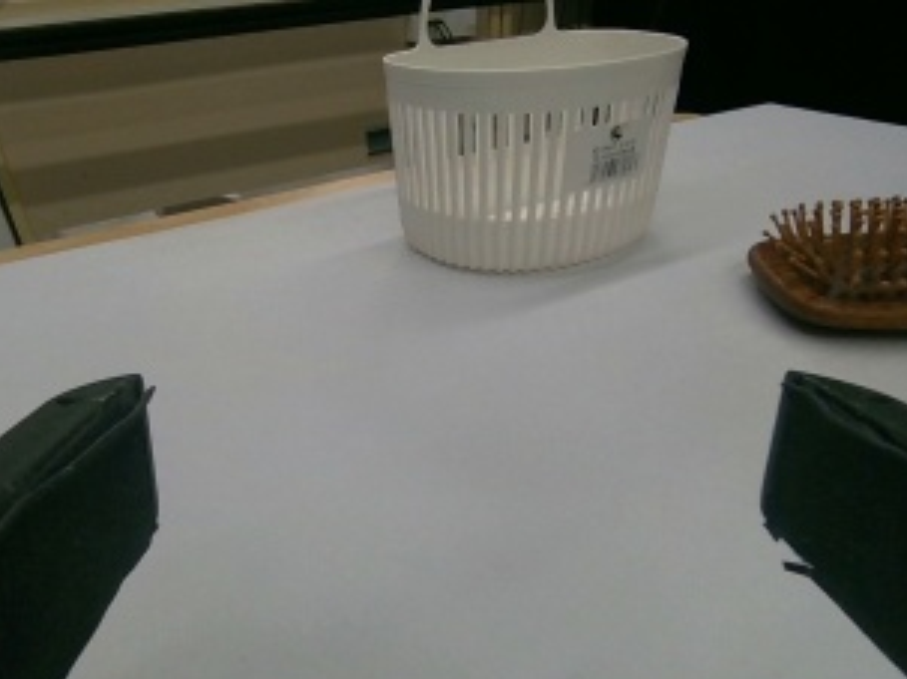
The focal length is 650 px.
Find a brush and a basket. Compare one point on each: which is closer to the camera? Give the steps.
Brush: pixel (899, 261), depth ≈ 25.4 cm
Basket: pixel (528, 115), depth ≈ 29.2 cm
Comparison: 25.4 < 29.2
Closer to the camera: brush
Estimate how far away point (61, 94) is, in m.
1.25
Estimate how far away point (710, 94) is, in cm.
145.4
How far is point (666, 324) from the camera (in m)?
0.29
